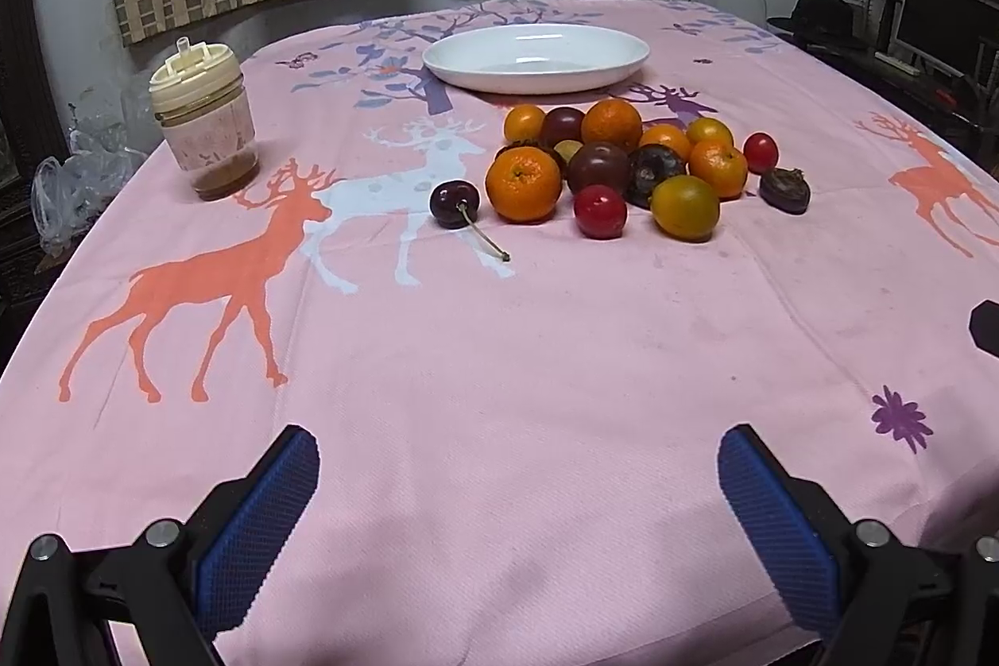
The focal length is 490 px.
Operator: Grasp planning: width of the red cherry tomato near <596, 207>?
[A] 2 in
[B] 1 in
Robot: B
